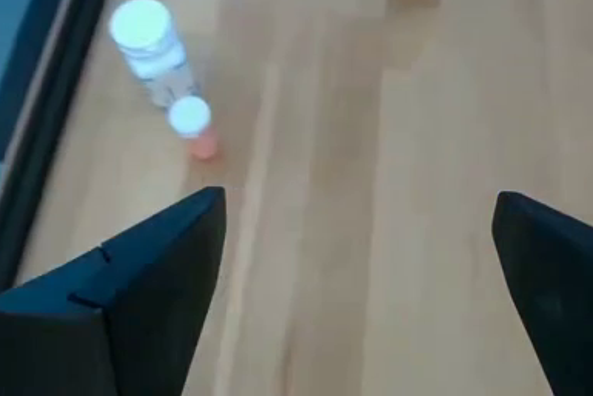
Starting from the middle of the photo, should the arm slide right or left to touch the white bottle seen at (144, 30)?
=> Left.
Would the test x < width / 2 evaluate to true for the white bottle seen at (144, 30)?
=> Yes.
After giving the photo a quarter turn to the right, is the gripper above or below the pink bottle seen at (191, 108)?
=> Below.
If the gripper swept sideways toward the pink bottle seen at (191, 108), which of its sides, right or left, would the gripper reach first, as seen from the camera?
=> Right.
